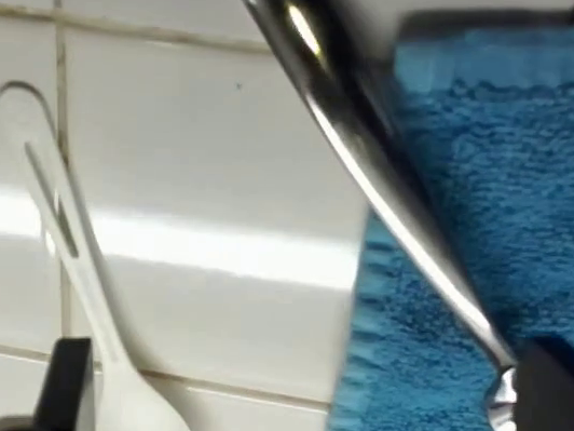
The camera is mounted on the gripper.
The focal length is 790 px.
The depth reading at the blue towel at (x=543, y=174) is 7.5 inches.
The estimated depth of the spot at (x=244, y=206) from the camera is 8.1 inches.
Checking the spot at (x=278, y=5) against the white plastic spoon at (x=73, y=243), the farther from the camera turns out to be the white plastic spoon at (x=73, y=243).
